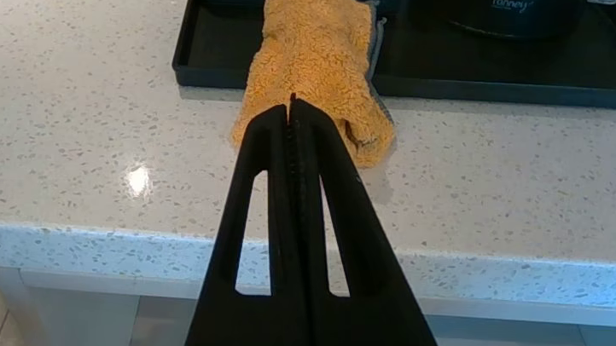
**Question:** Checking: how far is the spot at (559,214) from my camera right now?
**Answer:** approx. 32.1 cm

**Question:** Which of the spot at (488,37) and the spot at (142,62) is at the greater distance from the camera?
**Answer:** the spot at (488,37)

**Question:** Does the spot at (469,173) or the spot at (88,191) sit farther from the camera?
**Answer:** the spot at (469,173)

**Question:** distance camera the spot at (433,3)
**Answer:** approx. 44.7 cm

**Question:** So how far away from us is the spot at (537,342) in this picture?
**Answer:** approx. 109.1 cm

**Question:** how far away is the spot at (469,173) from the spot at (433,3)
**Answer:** approx. 17.7 cm

